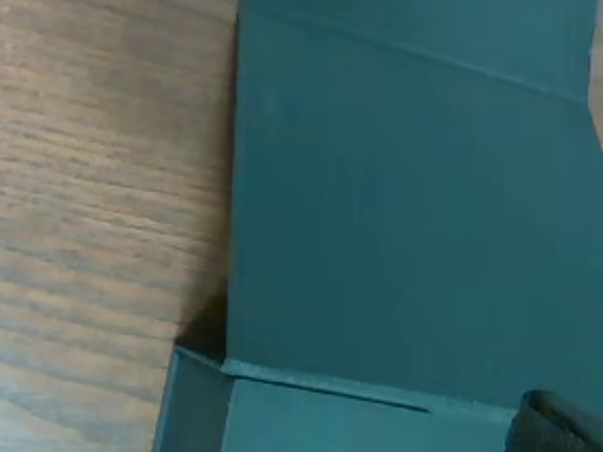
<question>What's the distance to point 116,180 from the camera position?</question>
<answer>Somewhere near 11.9 inches.</answer>
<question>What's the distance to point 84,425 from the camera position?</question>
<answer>Somewhere near 11.5 inches.</answer>
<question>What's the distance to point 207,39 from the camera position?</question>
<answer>Somewhere near 12.7 inches.</answer>
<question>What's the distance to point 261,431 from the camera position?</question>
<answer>Somewhere near 9.3 inches.</answer>
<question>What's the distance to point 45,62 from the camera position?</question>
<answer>Somewhere near 11.5 inches.</answer>
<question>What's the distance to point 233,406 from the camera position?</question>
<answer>Somewhere near 9.2 inches.</answer>
